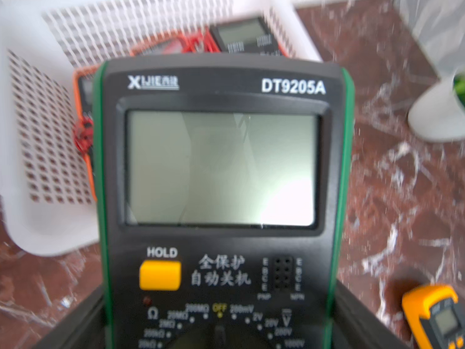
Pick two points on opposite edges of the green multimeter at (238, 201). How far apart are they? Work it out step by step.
Actual size ≈ 7.9 cm
Edge pixels: (97, 201), (345, 201)
Size in the image = 345 - 97 = 248 px
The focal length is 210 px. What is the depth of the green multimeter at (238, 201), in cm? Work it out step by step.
Depth = focal length · actual size / size in the image = 210 · 7.9 / 248 = 6.7 cm
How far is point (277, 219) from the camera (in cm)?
6.8
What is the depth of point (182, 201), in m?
0.067
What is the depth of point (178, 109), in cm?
6.4
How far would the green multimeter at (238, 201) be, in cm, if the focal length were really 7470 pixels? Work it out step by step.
Depth = focal length · actual size / size in the image = 7470 · 7.9 / 248 = 238.0 cm
